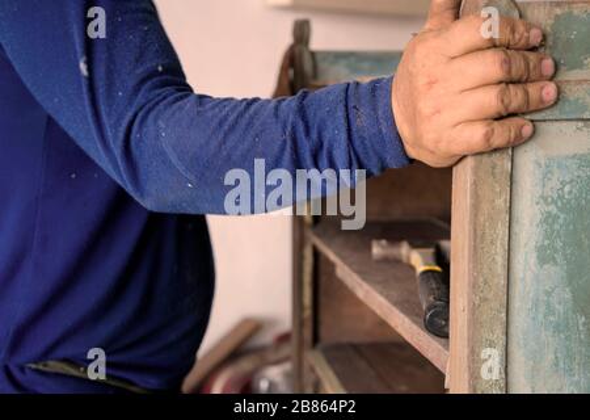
<question>camera to the hand tool on shelf at pixel (424, 278) distance pls
Report lengths in feet.</question>
<answer>Approx. 4.6 feet.</answer>
